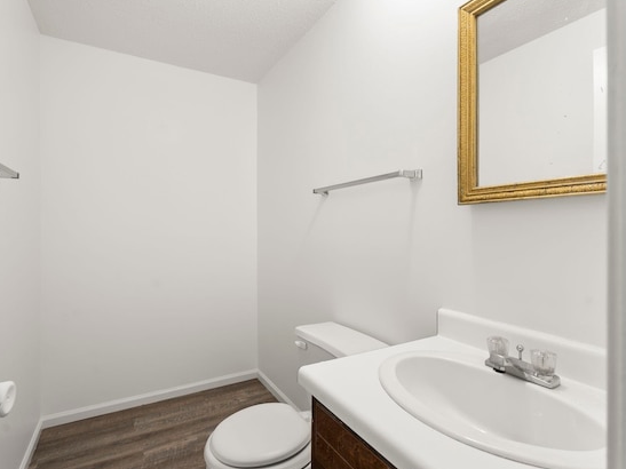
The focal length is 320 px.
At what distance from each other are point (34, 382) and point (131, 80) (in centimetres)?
192

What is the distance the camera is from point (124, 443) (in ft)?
5.73

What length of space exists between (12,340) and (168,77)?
71.7 inches

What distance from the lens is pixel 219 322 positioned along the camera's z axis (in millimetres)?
2409

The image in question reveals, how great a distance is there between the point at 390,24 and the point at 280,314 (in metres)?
1.74

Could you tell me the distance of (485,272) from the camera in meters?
1.00

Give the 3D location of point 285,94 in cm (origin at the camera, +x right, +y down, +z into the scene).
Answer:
(-19, -94, 216)

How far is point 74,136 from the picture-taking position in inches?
76.1

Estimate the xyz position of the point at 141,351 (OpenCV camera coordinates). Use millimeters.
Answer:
(-1174, 799, 2133)

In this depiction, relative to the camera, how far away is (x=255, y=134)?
255 centimetres

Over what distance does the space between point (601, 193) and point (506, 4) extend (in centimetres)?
60

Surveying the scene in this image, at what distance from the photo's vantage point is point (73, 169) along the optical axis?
193cm

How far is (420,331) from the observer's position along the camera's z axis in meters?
1.20

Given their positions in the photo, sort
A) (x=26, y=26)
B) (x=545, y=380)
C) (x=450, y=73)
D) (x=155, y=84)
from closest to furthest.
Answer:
(x=545, y=380) → (x=450, y=73) → (x=26, y=26) → (x=155, y=84)

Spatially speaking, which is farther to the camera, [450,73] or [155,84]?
[155,84]

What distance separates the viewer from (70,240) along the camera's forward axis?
1.92 metres

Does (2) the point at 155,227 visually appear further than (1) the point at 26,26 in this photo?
Yes

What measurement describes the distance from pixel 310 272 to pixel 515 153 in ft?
3.95

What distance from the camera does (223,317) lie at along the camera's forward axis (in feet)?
7.96

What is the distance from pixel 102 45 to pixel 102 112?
41 centimetres

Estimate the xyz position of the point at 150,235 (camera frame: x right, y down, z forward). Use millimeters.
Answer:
(-1124, 3, 2163)

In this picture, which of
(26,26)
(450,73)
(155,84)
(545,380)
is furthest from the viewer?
(155,84)

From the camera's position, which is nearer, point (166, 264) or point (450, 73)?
point (450, 73)
